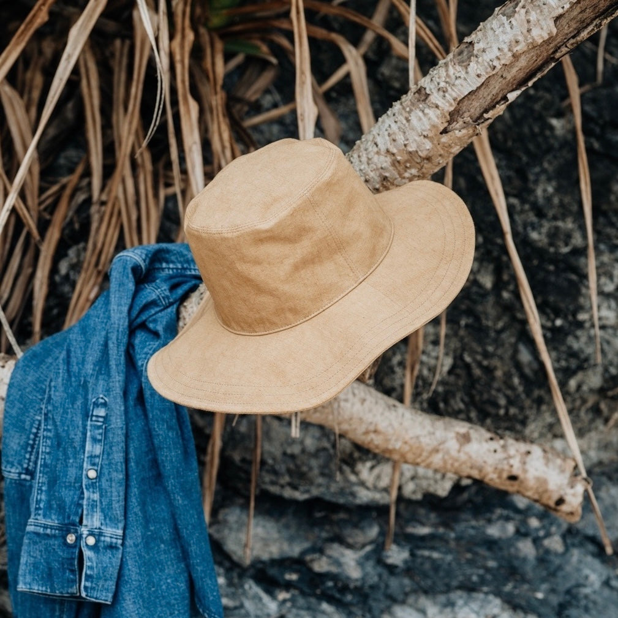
camera depth of the wide hat brim (mm)	947
farthest of the tan linen hat and the dry brown leaf at (584, 192)	dry brown leaf
the hat crown z distance from camera (mm)	928
